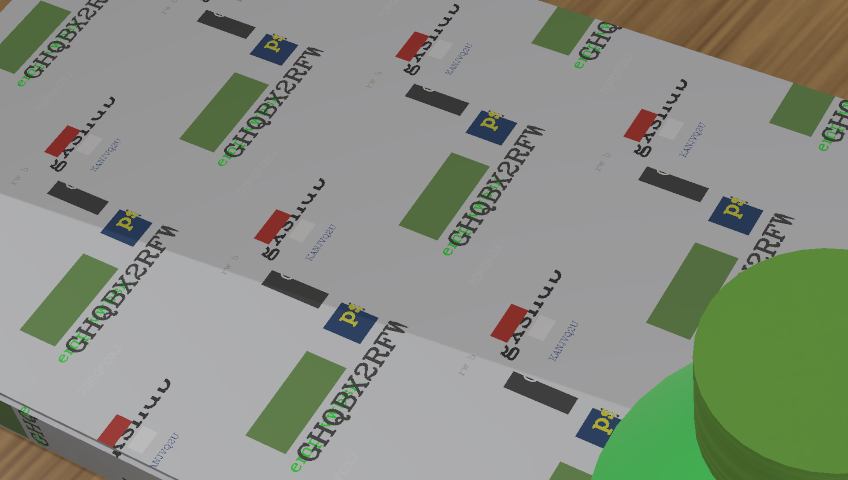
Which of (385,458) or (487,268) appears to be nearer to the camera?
(385,458)

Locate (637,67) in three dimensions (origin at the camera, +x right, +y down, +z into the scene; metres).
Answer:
(0.044, -0.036, 0.383)

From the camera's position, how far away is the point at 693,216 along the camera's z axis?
1.173 feet

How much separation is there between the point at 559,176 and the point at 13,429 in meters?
0.119

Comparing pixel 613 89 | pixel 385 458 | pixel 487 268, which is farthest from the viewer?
pixel 613 89

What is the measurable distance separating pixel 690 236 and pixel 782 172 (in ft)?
0.078

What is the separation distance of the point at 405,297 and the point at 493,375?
0.026m

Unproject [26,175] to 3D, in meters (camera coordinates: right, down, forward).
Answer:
(-0.083, -0.014, 0.387)

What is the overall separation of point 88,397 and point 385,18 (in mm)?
109

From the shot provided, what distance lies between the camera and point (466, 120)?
0.380 metres

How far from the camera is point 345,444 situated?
0.335 meters

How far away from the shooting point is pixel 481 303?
1.151ft

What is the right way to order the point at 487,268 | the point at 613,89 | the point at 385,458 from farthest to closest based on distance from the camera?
1. the point at 613,89
2. the point at 487,268
3. the point at 385,458

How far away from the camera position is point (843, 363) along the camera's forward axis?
20.2 centimetres

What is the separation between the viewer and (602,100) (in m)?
0.379

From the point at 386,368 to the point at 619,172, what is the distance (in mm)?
63

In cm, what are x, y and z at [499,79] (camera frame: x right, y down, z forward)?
(1.6, -3.4, 38.6)

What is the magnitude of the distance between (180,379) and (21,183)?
2.56 inches

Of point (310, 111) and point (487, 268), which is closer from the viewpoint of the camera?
point (487, 268)

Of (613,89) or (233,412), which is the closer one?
(233,412)

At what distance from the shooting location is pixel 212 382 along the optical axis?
0.348m

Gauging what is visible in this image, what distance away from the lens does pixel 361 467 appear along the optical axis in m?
0.332

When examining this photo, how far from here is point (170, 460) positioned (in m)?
0.338
